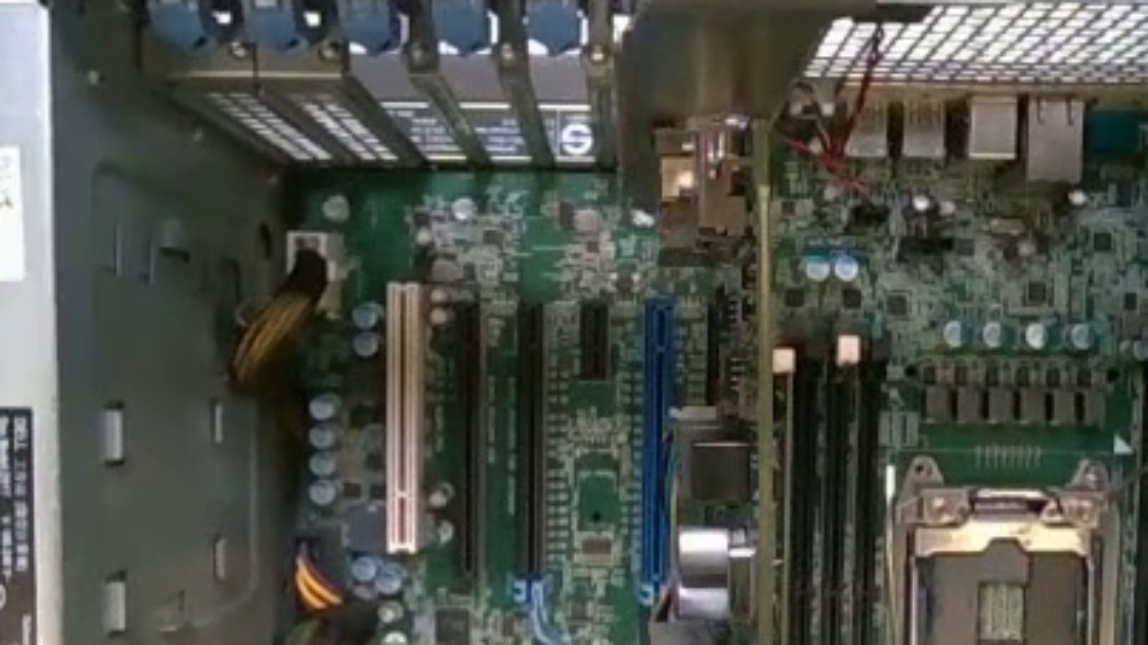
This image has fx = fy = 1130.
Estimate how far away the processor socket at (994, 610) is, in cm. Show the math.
Real span ≈ 7.4 cm
Opposite edges: (892, 609), (1114, 612)
Span in the image = sqrt((1114 - 892)^2 + (612 - 609)^2) = 222 px
Depth = focal length * real span / span in the image = 1130 * 7.4 / 222 = 37.7 cm
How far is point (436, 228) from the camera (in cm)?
36.3
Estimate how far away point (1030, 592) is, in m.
0.369
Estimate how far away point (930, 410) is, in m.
0.361
